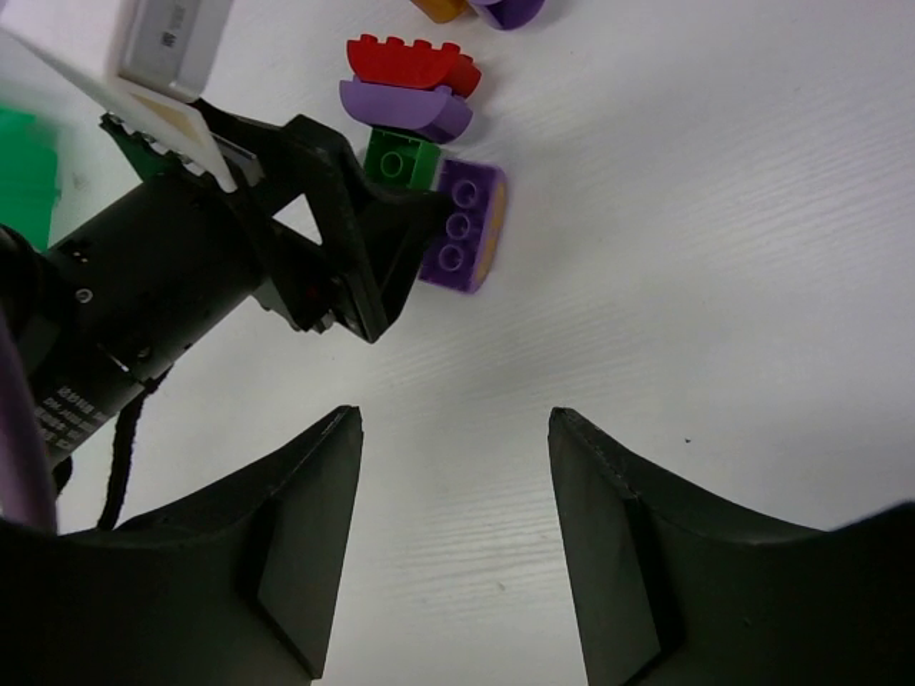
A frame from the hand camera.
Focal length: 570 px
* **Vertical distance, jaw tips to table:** 15 cm.
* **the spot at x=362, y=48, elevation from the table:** 3 cm.
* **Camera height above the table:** 28 cm.
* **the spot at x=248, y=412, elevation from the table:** 0 cm.
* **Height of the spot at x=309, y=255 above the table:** 10 cm.
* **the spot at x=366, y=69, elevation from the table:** 3 cm.
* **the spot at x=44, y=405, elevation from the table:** 18 cm.
